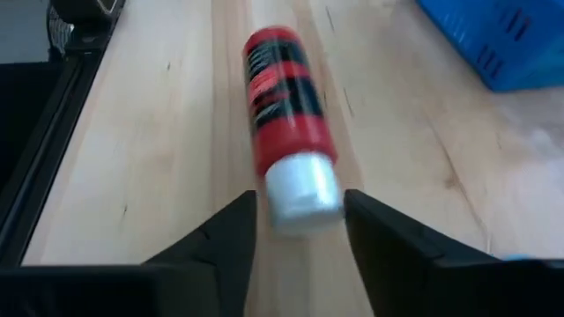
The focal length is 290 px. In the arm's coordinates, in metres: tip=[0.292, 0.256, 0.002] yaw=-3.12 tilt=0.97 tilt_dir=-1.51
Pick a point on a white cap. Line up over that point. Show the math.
White cap: at (302, 183)
Where the gripper would land: (308, 205)
Gap right in the picture ≈ -0.002 m
Gap up in the picture ≈ 0.000 m
Picture right, in the arm's axes = (cos(yaw), sin(yaw)) = (cos(-3.12), sin(-3.12)) = (-1.000, -0.022)
Picture up, in the arm's axes = (-sin(yaw), cos(yaw)) = (0.022, -1.000)
Move = gap right · picture right + gap up · picture up = -0.002 · (-1.000, -0.022) + 0.000 · (0.022, -1.000) = (0.002, 0.000) m
Target = tip + move = (0.292, 0.256) + (0.002, 0.000) = (0.294, 0.256) m
Distance to move = √(0.002² + 0.000²) = 0.002 m
Lined up before moving (within 0.02 m)? 0.002 < 0.02, so yes
